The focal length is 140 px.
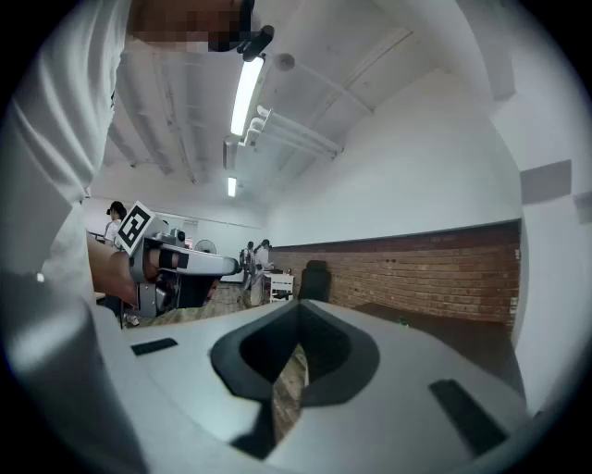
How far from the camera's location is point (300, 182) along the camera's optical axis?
325.4cm

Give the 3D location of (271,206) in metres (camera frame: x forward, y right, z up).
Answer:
(5.426, -1.084, 0.995)

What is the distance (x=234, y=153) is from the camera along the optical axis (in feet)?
7.344

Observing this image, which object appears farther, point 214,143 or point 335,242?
point 214,143

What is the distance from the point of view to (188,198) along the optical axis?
4473mm

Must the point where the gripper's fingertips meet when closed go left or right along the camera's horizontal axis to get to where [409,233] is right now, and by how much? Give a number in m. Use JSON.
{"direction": "right", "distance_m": 0.928}

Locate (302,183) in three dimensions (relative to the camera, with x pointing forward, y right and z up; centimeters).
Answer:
(314.9, 7.4, 112.3)

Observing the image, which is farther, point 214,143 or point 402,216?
point 214,143

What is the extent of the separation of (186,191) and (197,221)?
133.1 centimetres

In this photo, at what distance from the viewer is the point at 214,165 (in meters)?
3.723

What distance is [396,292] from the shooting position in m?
1.102

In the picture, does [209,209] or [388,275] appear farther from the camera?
[209,209]

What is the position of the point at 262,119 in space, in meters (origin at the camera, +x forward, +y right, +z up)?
(1.517, -0.482, 1.475)

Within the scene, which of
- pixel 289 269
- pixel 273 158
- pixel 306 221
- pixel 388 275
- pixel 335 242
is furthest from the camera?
pixel 289 269

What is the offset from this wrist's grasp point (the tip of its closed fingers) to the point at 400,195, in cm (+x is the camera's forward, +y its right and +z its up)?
(99.0, 93.5, 38.4)

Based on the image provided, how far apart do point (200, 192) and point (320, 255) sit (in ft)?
17.041

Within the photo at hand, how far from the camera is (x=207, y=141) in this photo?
273.0 cm

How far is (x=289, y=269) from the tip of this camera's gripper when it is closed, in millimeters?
3446

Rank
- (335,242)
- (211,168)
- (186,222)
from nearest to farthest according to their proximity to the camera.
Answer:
(335,242) → (211,168) → (186,222)

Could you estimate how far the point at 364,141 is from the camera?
153.8cm

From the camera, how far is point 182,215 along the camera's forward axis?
4.349m

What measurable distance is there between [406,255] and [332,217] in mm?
1106

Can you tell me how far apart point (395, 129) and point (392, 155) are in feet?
1.132

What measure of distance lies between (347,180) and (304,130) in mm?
909

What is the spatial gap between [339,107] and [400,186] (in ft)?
4.753

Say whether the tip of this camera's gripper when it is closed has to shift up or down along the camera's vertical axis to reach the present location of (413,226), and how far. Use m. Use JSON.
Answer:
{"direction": "up", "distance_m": 0.099}

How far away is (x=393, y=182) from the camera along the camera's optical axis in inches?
45.78
